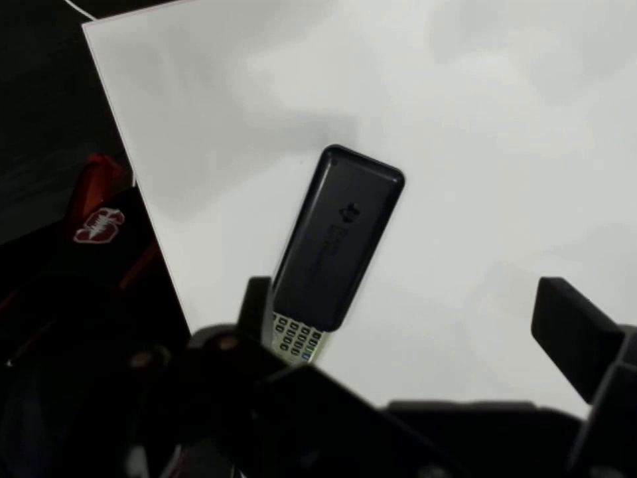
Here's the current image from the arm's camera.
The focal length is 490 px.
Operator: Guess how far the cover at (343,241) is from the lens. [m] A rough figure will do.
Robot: 0.49 m.
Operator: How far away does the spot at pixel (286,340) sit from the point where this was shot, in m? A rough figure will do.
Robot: 0.55 m.
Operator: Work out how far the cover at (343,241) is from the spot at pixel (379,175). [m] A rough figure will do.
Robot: 0.08 m.
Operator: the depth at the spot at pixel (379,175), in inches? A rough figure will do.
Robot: 18 in.
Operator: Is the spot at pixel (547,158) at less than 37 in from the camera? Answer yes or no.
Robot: Yes.
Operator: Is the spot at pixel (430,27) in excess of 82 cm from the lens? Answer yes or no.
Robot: No.
